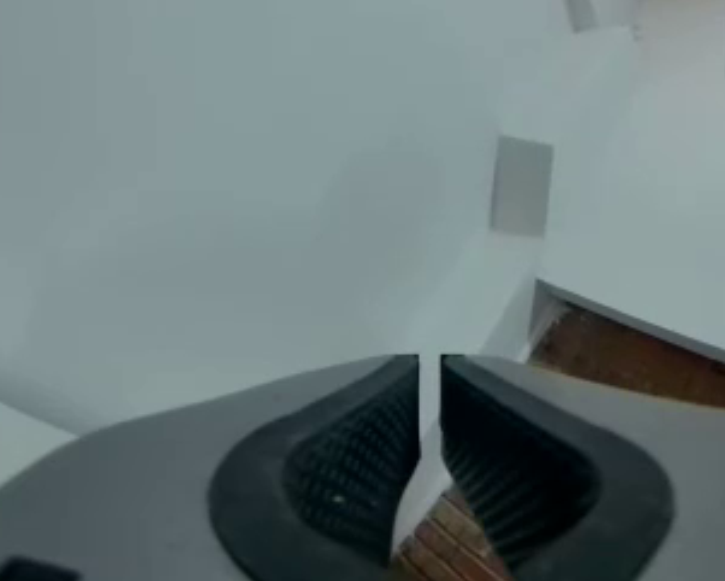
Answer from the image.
Looking through the camera, the spot at (451, 153) is about 73 centimeters away.
Looking through the camera, the spot at (572, 32) is about 78 centimeters away.
Looking through the camera, the spot at (629, 109) is about 79 centimeters away.
Looking through the camera, the spot at (270, 314) is about 66 centimeters away.
Looking through the camera, the spot at (673, 121) is about 69 centimeters away.
Looking through the camera, the spot at (155, 309) is about 55 centimeters away.
